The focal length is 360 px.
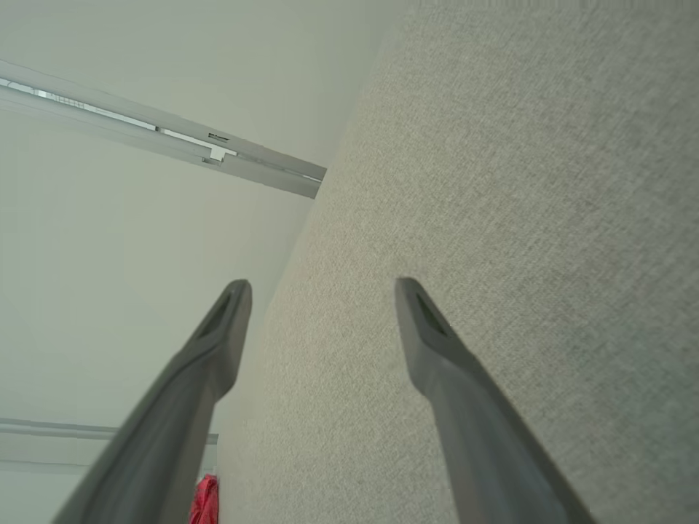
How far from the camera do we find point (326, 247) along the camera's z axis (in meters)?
0.341

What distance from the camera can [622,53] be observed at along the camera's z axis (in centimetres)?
14.1

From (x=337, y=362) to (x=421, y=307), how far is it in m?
0.187

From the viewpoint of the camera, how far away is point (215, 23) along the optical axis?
21.67 inches

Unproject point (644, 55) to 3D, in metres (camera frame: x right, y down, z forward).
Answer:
(0.105, -0.074, 0.134)

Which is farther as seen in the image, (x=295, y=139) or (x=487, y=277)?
(x=295, y=139)

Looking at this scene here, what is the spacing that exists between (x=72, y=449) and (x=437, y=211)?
1312 mm

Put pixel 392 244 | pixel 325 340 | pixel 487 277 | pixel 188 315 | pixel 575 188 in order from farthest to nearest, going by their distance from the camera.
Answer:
1. pixel 188 315
2. pixel 325 340
3. pixel 392 244
4. pixel 487 277
5. pixel 575 188

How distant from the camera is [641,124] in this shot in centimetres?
13.1

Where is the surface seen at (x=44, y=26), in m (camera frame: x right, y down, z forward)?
(-0.464, -0.362, 0.482)

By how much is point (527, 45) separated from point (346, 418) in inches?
9.40

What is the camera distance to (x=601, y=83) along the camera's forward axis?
145mm

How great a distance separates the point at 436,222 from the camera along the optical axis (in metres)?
0.208

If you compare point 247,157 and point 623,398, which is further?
point 247,157

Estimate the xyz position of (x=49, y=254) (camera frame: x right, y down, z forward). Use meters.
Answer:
(-0.609, -0.015, 0.662)

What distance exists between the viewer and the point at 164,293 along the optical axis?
0.798 metres

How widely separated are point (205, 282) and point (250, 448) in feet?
1.570

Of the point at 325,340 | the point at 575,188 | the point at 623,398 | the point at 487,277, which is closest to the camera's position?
the point at 623,398

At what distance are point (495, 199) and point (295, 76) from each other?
0.570 meters

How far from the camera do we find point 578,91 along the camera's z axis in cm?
15.3

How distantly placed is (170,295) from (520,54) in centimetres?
82.3

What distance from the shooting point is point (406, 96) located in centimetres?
27.5

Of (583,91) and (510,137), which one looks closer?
(583,91)
